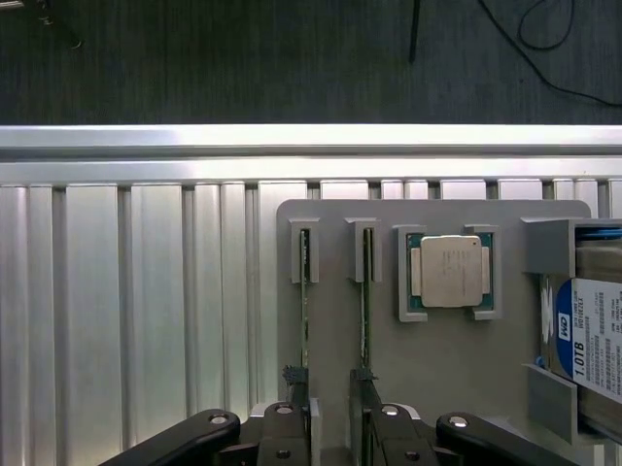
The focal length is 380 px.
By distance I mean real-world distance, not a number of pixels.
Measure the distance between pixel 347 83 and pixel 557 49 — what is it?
661mm

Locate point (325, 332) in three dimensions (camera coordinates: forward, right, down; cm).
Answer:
(23.6, 0.9, 5.9)

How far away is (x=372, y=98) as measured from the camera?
1104 mm

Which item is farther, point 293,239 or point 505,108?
point 505,108

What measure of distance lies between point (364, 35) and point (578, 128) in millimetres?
991

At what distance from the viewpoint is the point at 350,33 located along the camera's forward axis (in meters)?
1.10

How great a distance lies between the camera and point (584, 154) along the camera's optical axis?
0.27 m

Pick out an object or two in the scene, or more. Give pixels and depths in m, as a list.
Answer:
- grey holder (437, 373): 0.241 m

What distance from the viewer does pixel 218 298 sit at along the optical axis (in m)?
0.24

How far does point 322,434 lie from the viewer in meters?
0.23

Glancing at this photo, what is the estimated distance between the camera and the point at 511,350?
0.24 metres

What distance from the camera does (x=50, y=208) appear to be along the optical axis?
0.770ft

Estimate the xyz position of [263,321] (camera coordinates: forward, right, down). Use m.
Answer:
(0.242, -0.029, 0.053)

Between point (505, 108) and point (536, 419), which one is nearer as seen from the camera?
point (536, 419)

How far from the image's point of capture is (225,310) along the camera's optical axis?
24.2 cm

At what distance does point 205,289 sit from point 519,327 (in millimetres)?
203

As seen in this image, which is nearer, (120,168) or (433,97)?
(120,168)

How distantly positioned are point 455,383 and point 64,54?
1256 millimetres
